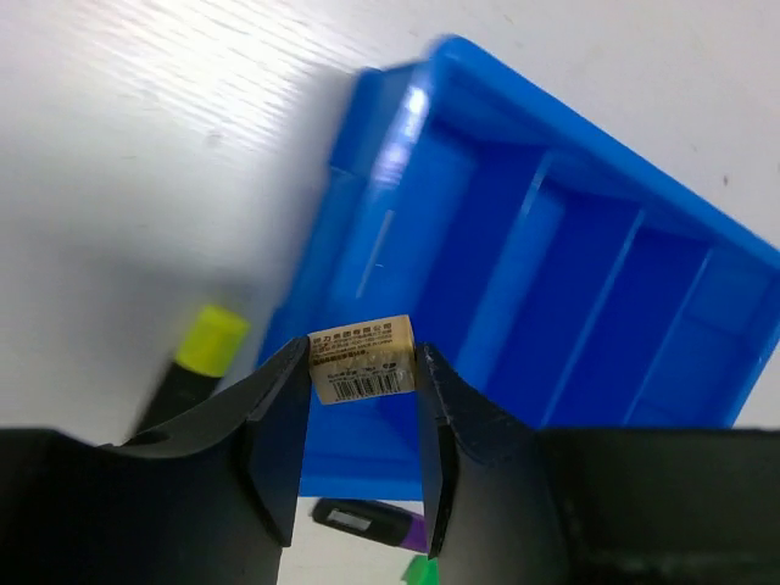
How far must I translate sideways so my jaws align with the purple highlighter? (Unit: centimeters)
Right by 1.0 centimetres
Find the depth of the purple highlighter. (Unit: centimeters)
Approximately 33.8 centimetres
